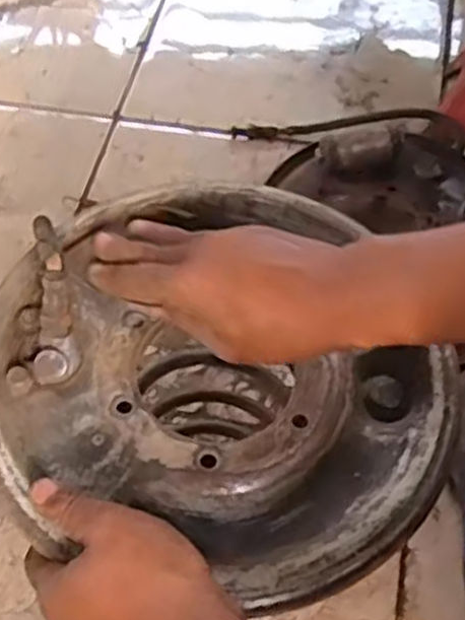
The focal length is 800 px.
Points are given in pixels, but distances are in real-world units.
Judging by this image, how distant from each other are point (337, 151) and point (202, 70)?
27.3 centimetres

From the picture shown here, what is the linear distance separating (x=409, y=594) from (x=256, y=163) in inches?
21.51

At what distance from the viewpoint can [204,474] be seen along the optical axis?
42.4 cm

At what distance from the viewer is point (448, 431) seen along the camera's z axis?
0.433 m

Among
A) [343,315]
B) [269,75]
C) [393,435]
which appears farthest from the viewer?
[269,75]

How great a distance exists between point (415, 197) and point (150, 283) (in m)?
0.553

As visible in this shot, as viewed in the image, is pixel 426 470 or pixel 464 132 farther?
pixel 464 132

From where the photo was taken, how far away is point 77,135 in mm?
1018

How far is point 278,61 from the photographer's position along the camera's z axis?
1.086 m

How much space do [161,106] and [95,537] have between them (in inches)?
30.96

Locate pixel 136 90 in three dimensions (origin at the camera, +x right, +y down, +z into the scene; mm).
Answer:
(-126, -284, 1060)

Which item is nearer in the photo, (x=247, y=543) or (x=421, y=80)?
(x=247, y=543)

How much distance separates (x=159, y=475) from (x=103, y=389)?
0.061m

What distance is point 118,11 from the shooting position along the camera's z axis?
3.752 ft

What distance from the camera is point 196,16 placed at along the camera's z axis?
1.136 metres

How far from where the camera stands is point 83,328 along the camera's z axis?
46.7 cm

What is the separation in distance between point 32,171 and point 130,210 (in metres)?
0.504

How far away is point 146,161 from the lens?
3.253 feet

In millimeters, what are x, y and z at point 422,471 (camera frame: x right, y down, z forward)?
(101, 86, 422)

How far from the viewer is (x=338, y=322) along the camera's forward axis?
1.298 ft

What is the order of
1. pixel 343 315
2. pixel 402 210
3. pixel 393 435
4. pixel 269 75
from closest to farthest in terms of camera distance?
pixel 343 315 → pixel 393 435 → pixel 402 210 → pixel 269 75

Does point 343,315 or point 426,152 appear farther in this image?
point 426,152

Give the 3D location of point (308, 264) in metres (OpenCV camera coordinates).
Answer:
(0.038, -0.023, 0.407)
